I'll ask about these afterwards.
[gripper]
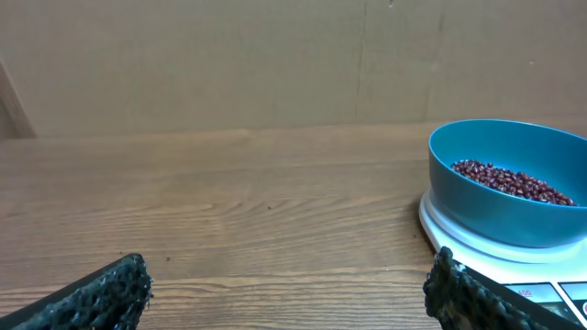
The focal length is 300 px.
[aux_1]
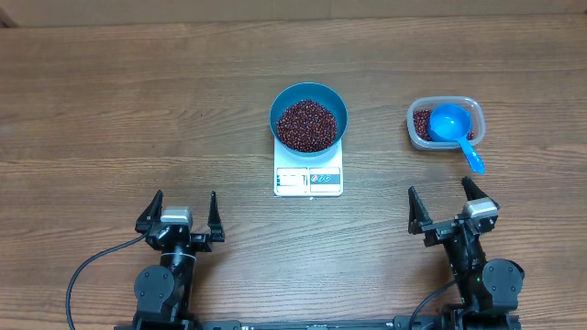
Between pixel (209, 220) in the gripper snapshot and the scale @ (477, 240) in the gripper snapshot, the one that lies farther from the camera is pixel (209, 220) in the gripper snapshot.
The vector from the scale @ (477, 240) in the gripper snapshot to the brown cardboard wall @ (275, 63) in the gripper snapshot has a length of 17.2 in.
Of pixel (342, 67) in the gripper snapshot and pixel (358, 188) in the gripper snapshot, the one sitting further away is pixel (342, 67) in the gripper snapshot.
